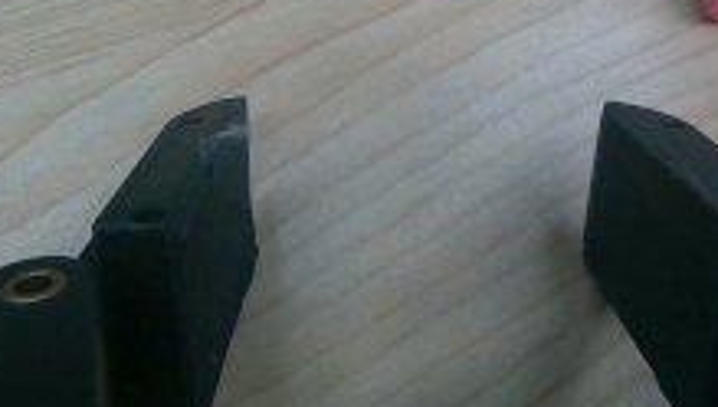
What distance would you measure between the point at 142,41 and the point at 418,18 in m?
0.05

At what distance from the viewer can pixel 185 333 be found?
7.0 centimetres

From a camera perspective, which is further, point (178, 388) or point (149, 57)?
point (149, 57)

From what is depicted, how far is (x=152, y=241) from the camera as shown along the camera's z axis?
6.7cm

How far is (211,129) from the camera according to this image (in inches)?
3.35

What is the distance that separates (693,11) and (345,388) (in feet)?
0.30

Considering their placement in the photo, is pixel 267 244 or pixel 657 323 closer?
pixel 657 323

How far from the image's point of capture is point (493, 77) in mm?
121

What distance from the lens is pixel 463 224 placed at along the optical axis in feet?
0.36

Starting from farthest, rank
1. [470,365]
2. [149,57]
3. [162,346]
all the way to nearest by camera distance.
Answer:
[149,57]
[470,365]
[162,346]

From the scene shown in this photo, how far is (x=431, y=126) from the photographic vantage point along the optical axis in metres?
0.12

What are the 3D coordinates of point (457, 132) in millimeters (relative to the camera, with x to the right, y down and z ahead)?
(16, -12, 116)

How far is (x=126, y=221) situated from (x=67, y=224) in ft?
0.16

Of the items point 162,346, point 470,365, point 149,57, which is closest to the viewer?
point 162,346

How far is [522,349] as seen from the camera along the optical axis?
10.2 centimetres

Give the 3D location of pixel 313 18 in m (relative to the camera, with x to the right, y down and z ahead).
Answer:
(-0.008, -0.033, 0.125)

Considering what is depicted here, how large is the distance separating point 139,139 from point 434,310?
5.4cm

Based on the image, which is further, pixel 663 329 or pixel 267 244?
pixel 267 244

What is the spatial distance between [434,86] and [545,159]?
0.02m

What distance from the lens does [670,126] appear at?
85 mm

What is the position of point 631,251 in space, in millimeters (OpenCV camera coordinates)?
(32, 5, 84)

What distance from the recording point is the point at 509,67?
12.2 centimetres
